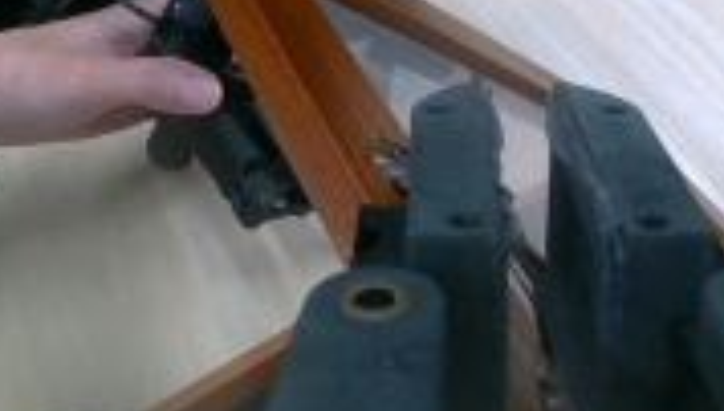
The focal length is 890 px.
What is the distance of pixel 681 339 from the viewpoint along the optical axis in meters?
0.078

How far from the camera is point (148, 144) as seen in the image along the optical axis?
454mm

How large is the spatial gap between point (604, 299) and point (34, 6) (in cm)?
37.0

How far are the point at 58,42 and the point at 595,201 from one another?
13.23 inches

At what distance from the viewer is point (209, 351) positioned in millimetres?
390

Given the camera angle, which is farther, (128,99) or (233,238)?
(233,238)

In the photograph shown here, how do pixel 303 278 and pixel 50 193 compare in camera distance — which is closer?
pixel 303 278

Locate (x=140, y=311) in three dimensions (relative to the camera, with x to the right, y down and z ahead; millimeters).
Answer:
(-98, 46, 416)

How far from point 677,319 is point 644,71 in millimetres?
347

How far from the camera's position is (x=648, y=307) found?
7.8 centimetres

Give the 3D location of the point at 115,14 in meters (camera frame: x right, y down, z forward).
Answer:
(-0.104, -0.082, 0.380)

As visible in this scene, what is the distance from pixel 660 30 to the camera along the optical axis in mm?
412

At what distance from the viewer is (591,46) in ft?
1.382

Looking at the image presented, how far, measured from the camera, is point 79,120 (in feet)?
1.200

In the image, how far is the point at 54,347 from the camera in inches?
16.51

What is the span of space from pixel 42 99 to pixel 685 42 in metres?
0.286

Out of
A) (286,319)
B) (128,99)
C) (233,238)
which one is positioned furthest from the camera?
(233,238)
